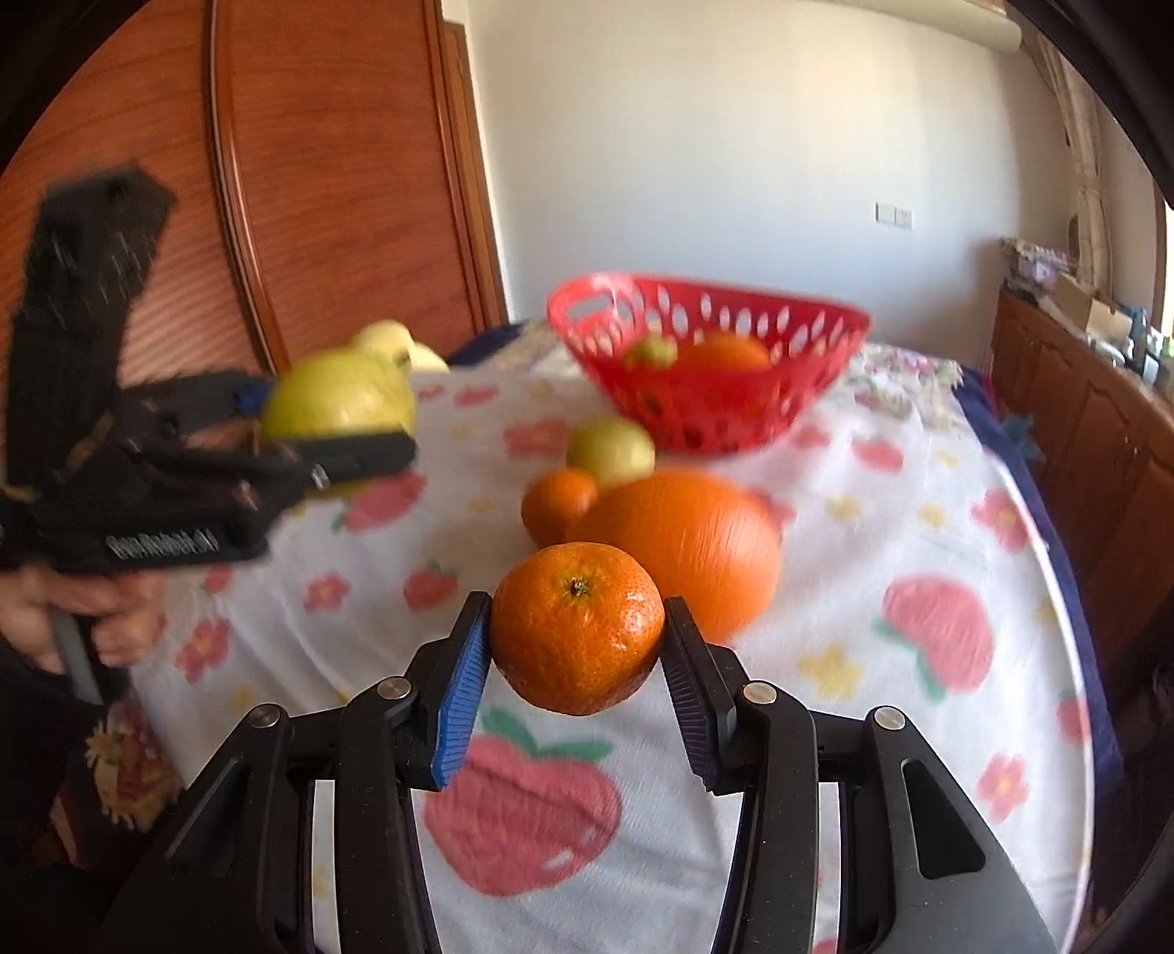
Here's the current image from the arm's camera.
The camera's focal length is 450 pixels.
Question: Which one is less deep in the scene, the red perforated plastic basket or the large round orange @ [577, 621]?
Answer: The large round orange

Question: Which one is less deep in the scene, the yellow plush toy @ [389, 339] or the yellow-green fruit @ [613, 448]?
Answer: The yellow-green fruit

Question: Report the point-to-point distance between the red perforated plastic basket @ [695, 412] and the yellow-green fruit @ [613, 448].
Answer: 5.4cm

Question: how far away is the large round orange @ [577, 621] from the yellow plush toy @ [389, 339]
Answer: 77.3cm

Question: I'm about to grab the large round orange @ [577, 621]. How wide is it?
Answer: 4.1cm

